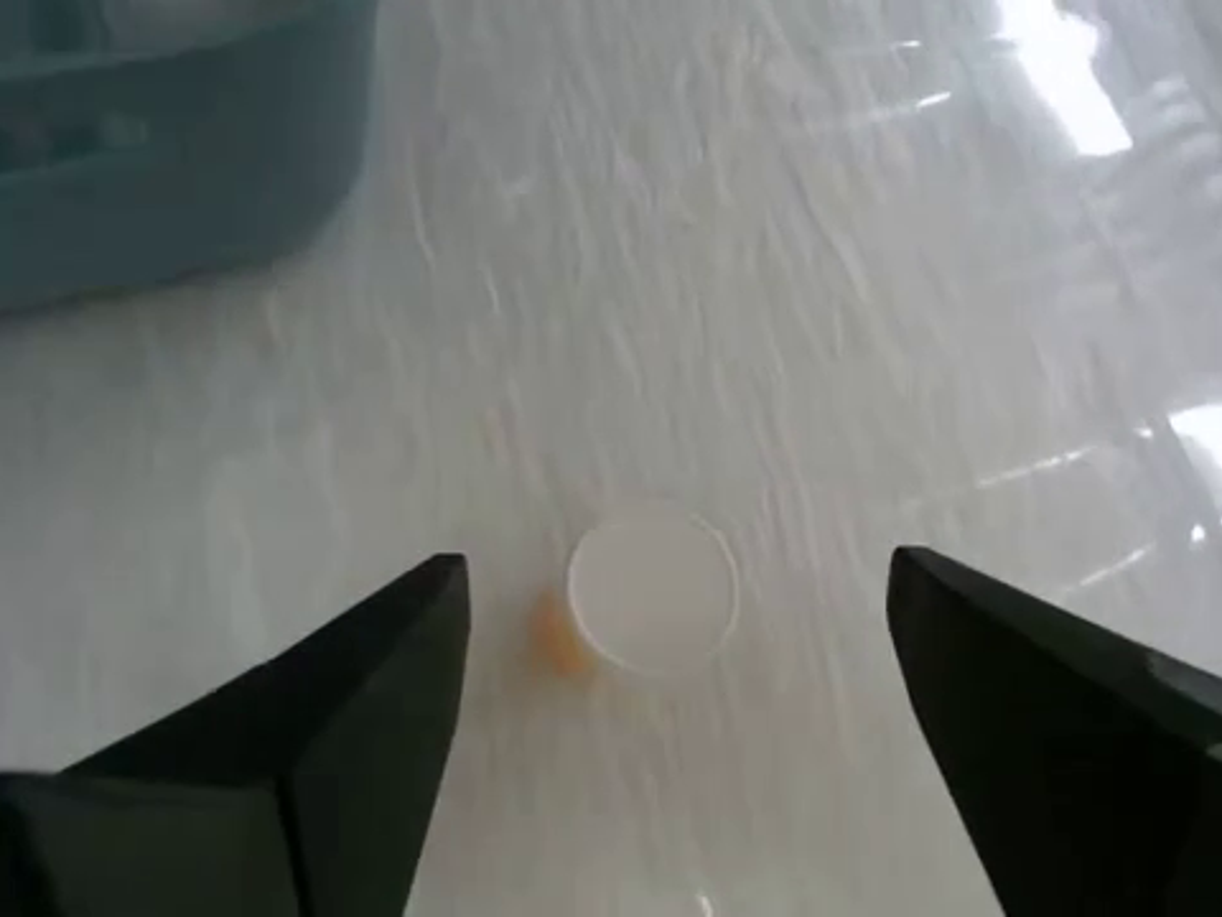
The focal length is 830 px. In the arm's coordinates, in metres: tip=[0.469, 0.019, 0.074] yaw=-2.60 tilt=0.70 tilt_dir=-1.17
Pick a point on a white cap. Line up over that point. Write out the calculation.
White cap: pixel (650, 592)
Where the gripper would land: (686, 607)
Gap right in the picture ≈ -0.005 m
Gap up in the picture ≈ 0.002 m
Picture right, in the arm's axes = (cos(yaw), sin(yaw)) = (cos(-2.60), sin(-2.60)) = (-0.857, -0.516)
Picture up, in the arm's axes = (-sin(yaw), cos(yaw)) = (0.516, -0.857)
Move = gap right * picture right + gap up * picture up = -0.005 * (-0.857, -0.516) + 0.002 * (0.516, -0.857) = (0.005, 0.001) m
Goal = tip + move = (0.469, 0.019) + (0.005, 0.001) = (0.474, 0.020) m
Distance to move = sqrt(0.005^2 + 0.001^2) = 0.005 m
Already lined up (within 0.02 m)? 0.005 < 0.02, so yes
